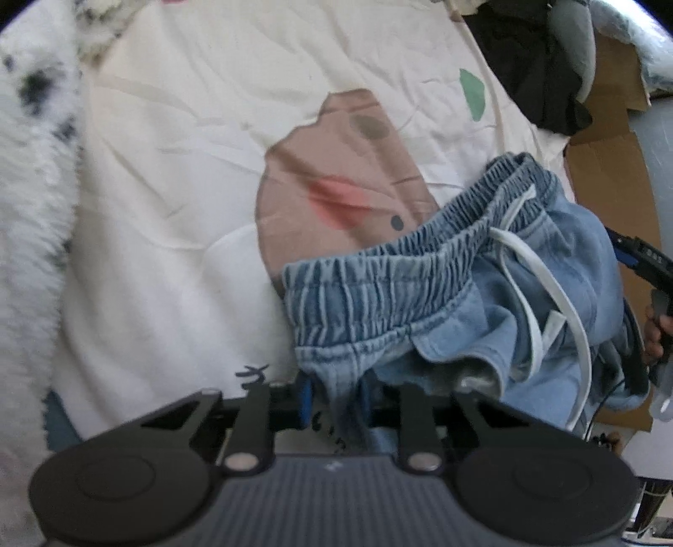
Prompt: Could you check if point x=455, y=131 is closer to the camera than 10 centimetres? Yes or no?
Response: no

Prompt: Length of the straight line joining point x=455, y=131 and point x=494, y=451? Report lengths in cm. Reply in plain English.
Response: As the crow flies, point x=455, y=131 to point x=494, y=451 is 29.1 centimetres.

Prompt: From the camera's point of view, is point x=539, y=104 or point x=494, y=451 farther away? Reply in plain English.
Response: Seen from the camera, of point x=494, y=451 and point x=539, y=104 the further one is point x=539, y=104.

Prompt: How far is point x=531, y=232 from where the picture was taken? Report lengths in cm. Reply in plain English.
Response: Seen from the camera, point x=531, y=232 lies at a depth of 20.3 centimetres.

